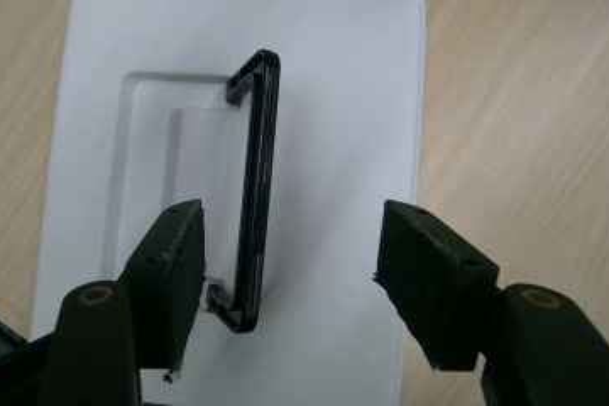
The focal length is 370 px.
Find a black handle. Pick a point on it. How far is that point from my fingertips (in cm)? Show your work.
Where the fingertips would meet: pixel (291, 227), depth ~ 11.4 cm
Black handle: pixel (257, 188), depth ~ 13.0 cm
Ahead = object depth - fingertip depth = 13.0 - 11.4 = 1.6 cm
Right of the fingertips ~ -1.1 cm
Down from the fingertips ~ -1.3 cm
Distance = sqrt(ahead**2 + right**2 + down**2) = sqrt(1.6**2 + (-1.1)**2 + (-1.3)**2) = 2.3 cm
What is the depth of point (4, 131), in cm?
20.7
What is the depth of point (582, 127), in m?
0.187
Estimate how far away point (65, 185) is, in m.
0.177
